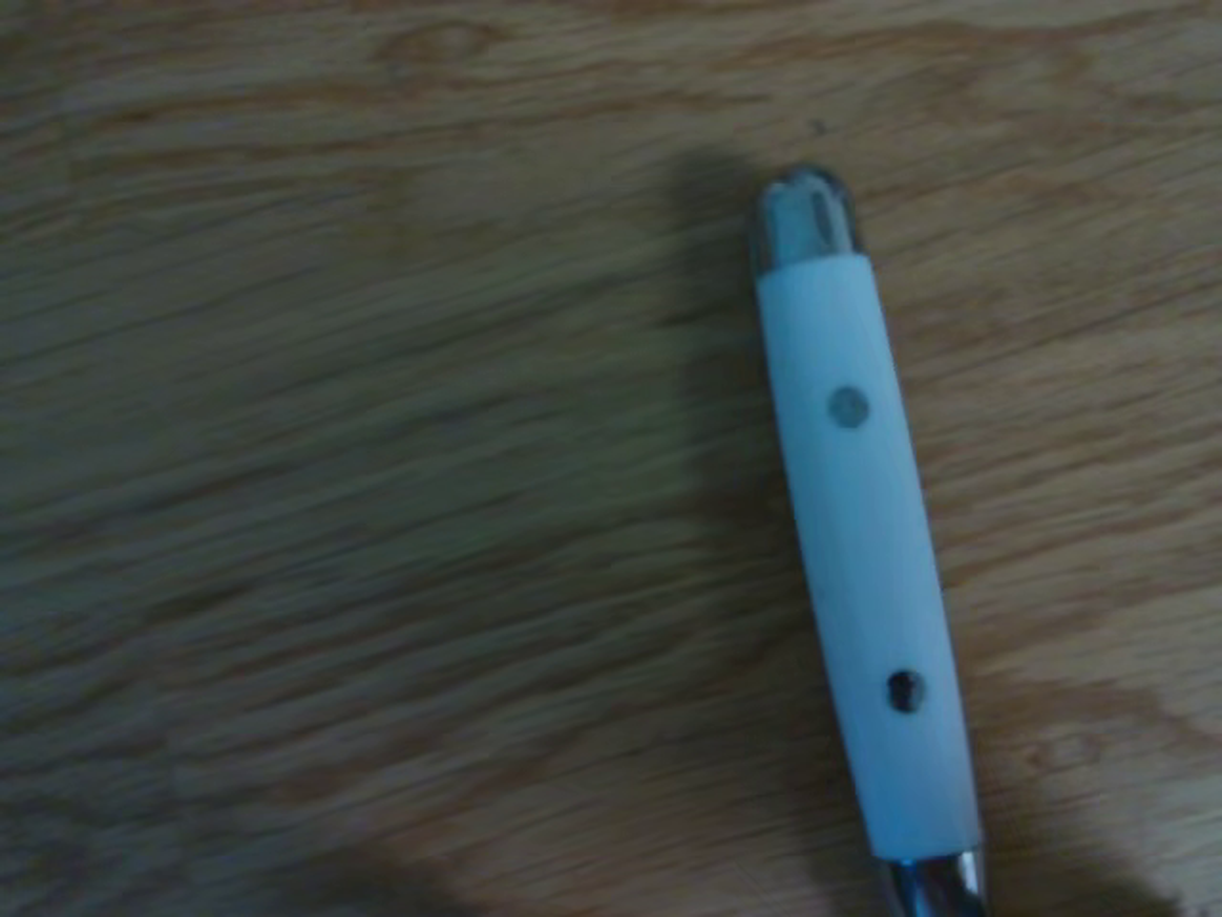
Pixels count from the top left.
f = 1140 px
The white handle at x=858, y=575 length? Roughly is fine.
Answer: Roughly 3 in
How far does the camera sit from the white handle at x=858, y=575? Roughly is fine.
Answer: Roughly 5 in
